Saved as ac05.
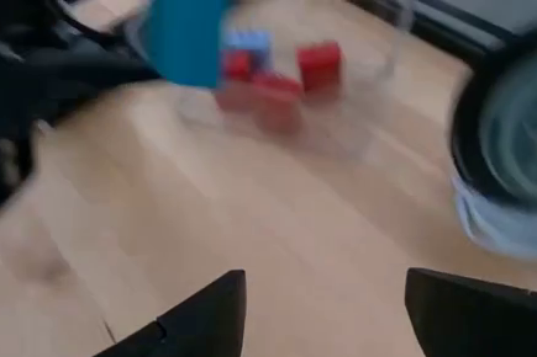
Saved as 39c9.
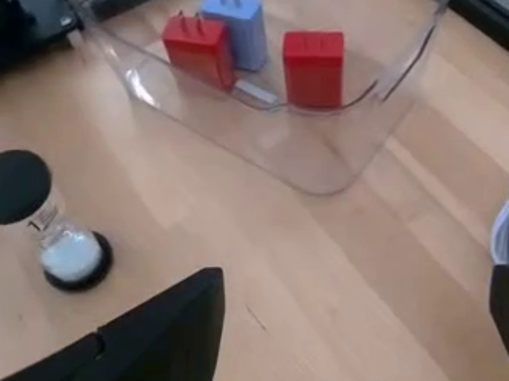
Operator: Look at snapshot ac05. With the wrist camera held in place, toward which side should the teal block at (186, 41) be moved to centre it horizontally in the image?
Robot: Right
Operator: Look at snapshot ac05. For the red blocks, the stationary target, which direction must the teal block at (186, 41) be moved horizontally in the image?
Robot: Right
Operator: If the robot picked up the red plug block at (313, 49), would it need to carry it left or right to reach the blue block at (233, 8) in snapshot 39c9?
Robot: Left
